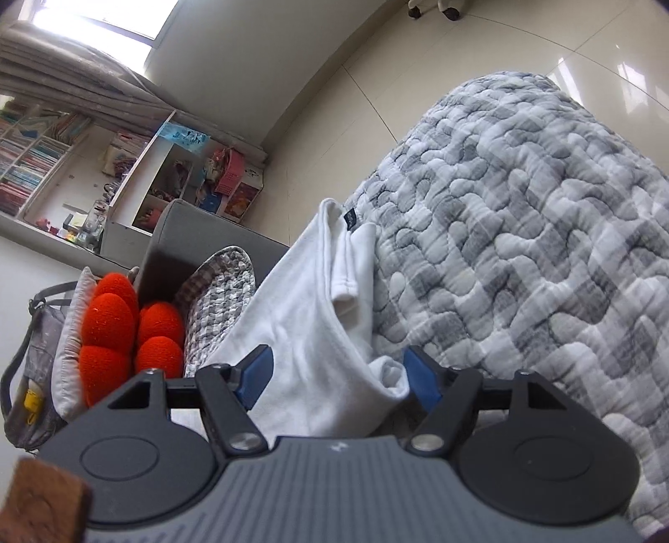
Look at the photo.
Prompt: Guess how far the spot at <321, 176> is from the lens. Answer in metres.
Response: 1.268 meters

Prompt: What's the 3D distance the spot at <416, 331> to the spot at <185, 204> in metres?
Response: 0.699 meters

Prompt: What is the depth value of the spot at <188, 77> in metres?
Response: 1.460 meters

Prompt: Report the depth value at the spot at <128, 226>. Answer in metres.
Response: 1.035 meters

Prompt: How long would a straight line from the spot at <321, 176> to the spot at <188, 77> be in metres?
Response: 1.183 meters

Prompt: Can you tell me which is farther away, the spot at <568, 172> or the spot at <185, 204>?
Response: the spot at <185, 204>

Prompt: Compute the depth of the spot at <416, 331> in camera coordinates. Answer in metres.
Response: 0.161 meters

Prompt: Distance between the spot at <128, 226> and the spot at <450, 334> please
Answer in metres.
Response: 1.281 meters

